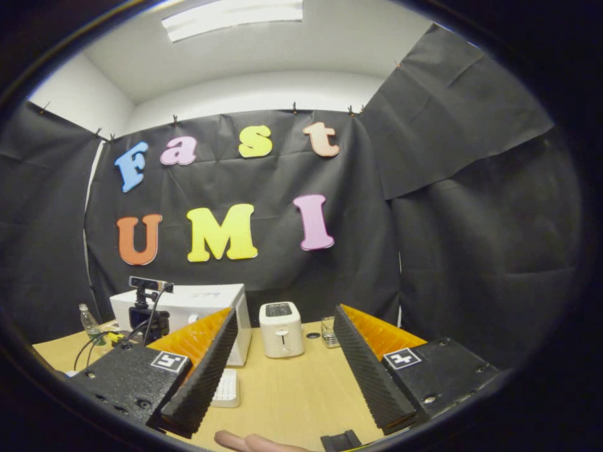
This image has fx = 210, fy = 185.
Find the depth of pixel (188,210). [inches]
Close to 35.9in.
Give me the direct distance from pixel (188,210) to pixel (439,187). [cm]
Estimated: 119.2cm.
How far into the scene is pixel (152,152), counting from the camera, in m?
Maybe 0.909m.
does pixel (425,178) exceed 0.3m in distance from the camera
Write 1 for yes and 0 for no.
1
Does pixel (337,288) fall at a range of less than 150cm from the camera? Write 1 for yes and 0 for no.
1
